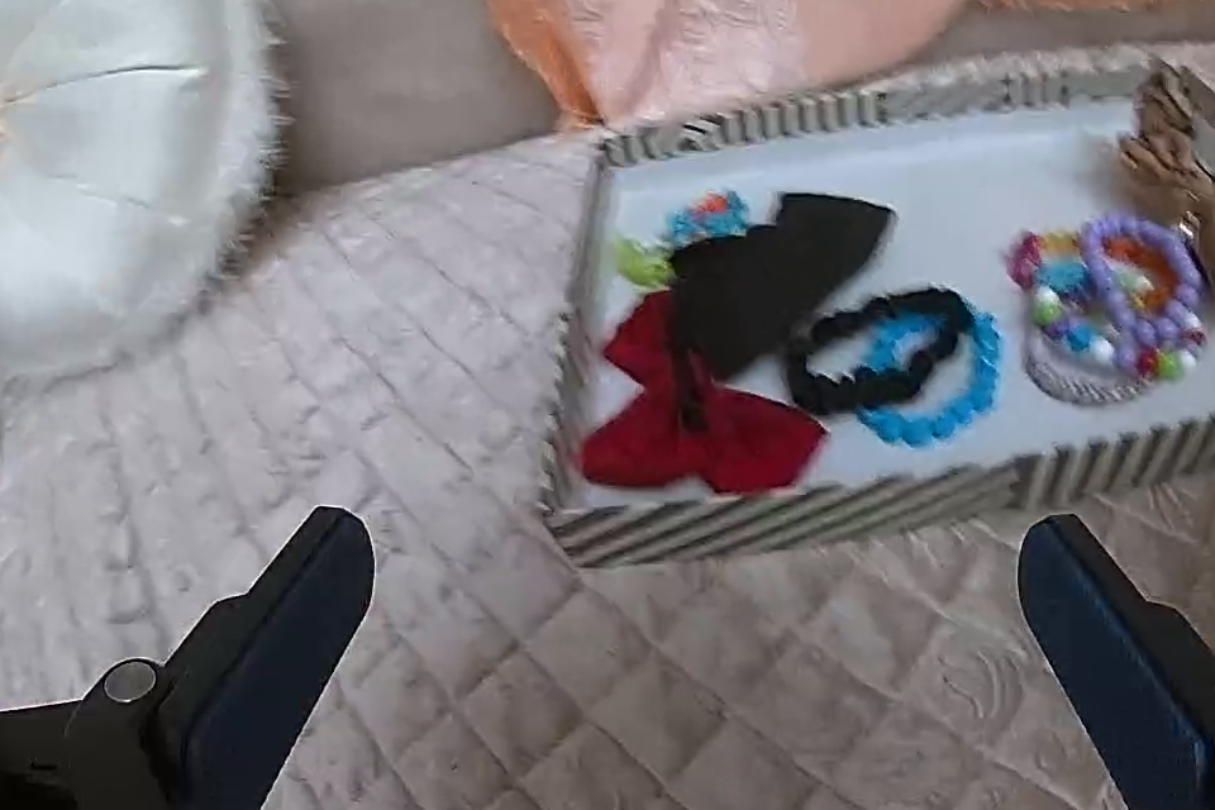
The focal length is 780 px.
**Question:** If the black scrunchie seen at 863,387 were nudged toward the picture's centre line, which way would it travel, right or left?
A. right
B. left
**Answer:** B

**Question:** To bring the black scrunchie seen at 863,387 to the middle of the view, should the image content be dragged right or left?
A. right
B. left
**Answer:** B

